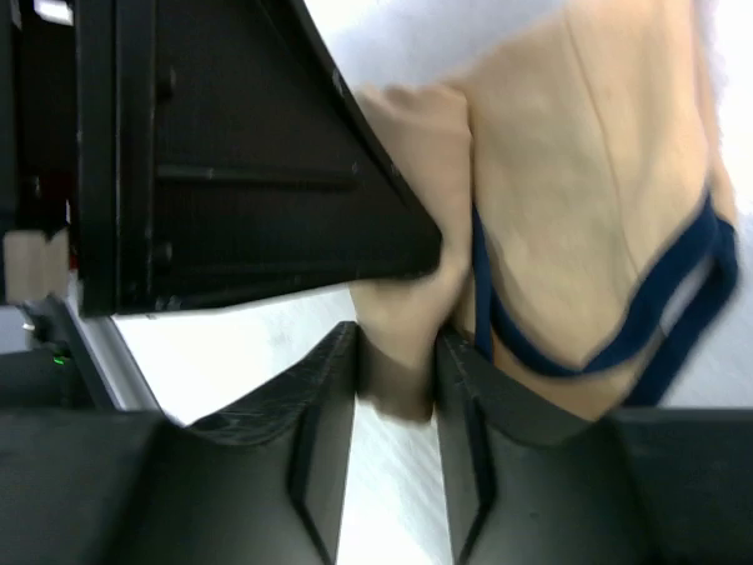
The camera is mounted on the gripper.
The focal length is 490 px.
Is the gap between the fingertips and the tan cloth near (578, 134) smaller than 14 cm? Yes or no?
yes
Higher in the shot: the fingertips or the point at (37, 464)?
the fingertips
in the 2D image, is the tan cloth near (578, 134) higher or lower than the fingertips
higher
